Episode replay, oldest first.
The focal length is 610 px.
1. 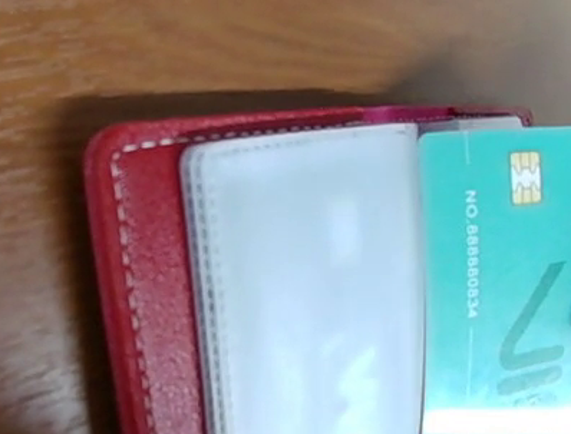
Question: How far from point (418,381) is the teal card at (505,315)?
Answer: Around 2.4 centimeters

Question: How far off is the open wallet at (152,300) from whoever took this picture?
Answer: Around 7.6 centimeters

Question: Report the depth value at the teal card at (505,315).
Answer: Around 12.2 centimeters

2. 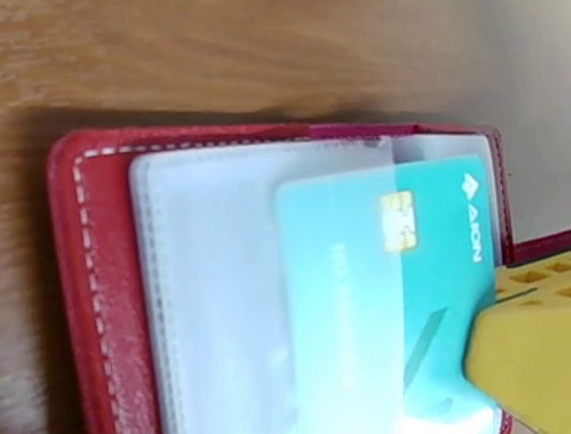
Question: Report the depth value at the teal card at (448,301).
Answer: Around 12.2 centimeters

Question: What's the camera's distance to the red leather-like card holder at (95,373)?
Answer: Around 7.6 centimeters

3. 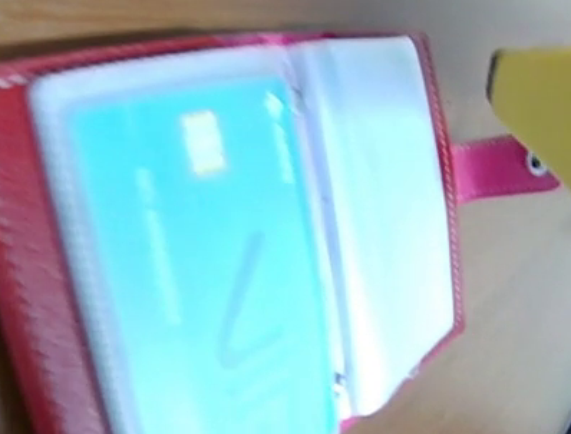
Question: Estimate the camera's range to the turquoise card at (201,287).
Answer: Around 10.4 centimeters

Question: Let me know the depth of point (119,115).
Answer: Around 9.2 centimeters

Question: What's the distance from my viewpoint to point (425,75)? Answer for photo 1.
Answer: Around 13.9 centimeters

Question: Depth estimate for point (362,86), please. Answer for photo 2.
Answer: Around 13.6 centimeters

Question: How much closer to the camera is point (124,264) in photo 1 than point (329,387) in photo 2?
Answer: 2.6 centimeters

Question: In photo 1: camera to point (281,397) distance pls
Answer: Around 9.2 centimeters

